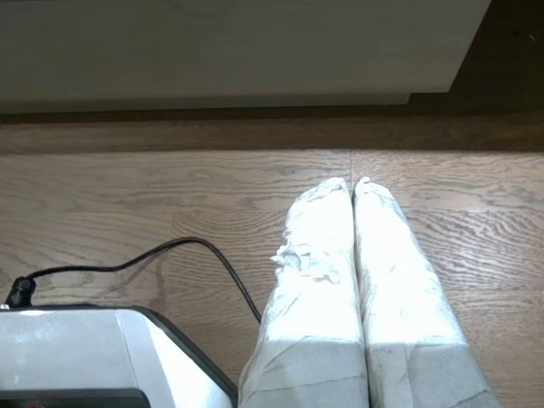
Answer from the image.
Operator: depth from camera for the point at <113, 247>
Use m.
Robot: 0.901
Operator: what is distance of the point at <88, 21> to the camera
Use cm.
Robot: 66.1
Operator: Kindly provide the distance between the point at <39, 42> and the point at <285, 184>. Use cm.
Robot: 41.7
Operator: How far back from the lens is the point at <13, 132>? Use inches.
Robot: 38.6
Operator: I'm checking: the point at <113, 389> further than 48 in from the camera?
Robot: no
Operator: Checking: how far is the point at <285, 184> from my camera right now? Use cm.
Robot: 89.8
